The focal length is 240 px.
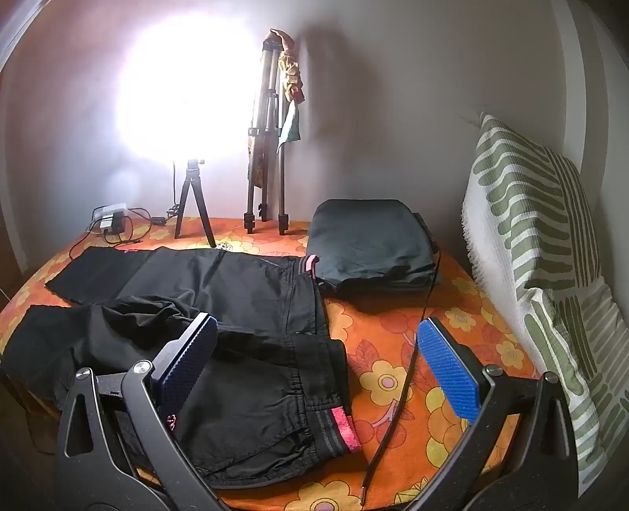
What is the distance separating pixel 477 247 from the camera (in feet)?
1.64

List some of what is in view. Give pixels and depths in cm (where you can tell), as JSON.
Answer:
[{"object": "striped green-white pillow", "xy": [543, 251]}, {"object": "folded dark garment", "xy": [370, 243], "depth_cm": 44.2}, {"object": "pants", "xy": [252, 314], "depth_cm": 32.8}, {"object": "black cord", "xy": [414, 354]}, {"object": "pink-trimmed waistband", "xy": [346, 429], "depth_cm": 17.9}]

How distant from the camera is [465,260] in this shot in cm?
60.9

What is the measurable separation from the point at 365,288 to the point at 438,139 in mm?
470

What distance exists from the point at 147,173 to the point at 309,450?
0.75 m

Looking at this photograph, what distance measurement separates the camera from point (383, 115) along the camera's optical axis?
0.53 m

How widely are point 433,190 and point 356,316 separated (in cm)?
46.0

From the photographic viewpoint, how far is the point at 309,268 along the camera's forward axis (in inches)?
15.56

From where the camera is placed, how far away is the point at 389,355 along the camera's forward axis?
292mm

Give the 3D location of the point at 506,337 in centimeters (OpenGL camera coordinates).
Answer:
(34.1, -15.7, -31.0)

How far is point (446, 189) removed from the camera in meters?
0.61

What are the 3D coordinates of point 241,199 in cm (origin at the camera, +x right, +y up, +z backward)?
(-19.7, 13.4, -63.1)

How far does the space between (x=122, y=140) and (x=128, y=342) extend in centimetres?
61.0

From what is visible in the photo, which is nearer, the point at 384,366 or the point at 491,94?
the point at 384,366

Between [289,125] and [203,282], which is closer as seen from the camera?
[203,282]

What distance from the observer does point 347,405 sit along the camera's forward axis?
8.45 inches

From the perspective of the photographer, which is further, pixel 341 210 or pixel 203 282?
pixel 341 210

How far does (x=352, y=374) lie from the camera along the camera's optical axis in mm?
264
